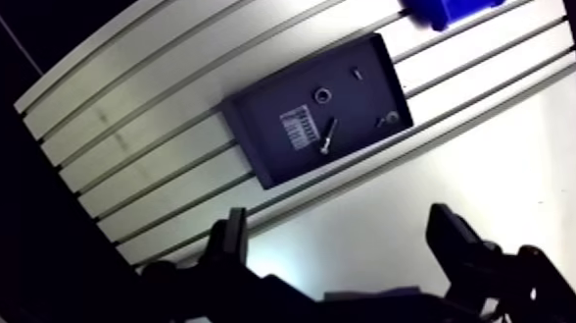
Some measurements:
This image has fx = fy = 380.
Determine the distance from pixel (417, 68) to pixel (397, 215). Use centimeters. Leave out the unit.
21.0
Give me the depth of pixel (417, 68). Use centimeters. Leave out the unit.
45.7
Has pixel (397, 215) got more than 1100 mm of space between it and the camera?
nope
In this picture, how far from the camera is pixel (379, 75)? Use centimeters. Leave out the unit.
45.3
